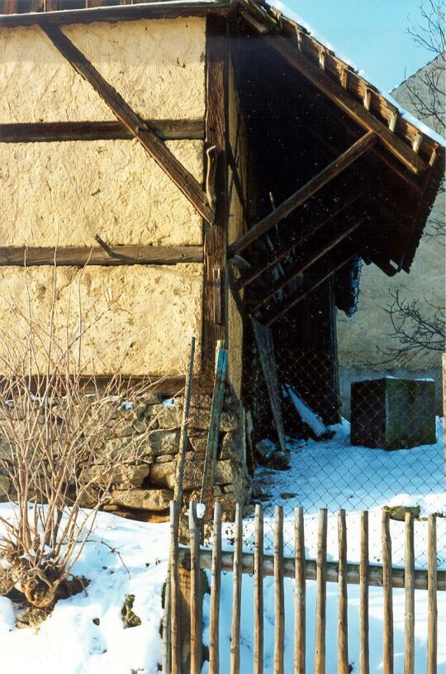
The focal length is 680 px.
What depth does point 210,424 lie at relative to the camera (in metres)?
5.59

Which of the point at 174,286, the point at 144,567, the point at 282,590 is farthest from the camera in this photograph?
the point at 174,286

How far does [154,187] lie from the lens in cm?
640

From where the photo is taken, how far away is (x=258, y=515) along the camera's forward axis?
3.76 meters

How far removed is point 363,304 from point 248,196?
8.47 metres

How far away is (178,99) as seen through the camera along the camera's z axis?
6430 mm

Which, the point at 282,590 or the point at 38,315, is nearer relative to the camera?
the point at 282,590

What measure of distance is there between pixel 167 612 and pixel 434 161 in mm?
4134

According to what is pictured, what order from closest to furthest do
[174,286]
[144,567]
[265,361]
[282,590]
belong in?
1. [282,590]
2. [144,567]
3. [174,286]
4. [265,361]

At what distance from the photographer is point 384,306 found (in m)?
16.7

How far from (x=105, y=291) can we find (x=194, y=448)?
169cm

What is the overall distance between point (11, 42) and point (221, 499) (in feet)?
15.9

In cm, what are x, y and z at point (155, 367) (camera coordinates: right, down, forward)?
(-61, 28, 619)

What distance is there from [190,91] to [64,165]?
1390 mm

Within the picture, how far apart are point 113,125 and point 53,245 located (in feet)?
4.19

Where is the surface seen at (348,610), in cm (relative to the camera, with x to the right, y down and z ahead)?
(80, 174, 433)

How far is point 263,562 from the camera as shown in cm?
380

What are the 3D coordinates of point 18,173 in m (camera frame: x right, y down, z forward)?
(-1.98, -1.59, 6.62)

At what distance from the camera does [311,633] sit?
154 inches

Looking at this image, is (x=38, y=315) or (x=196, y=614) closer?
(x=196, y=614)

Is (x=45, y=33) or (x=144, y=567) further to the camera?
(x=45, y=33)

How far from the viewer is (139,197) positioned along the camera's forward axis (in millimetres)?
6418

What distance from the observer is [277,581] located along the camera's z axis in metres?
3.72
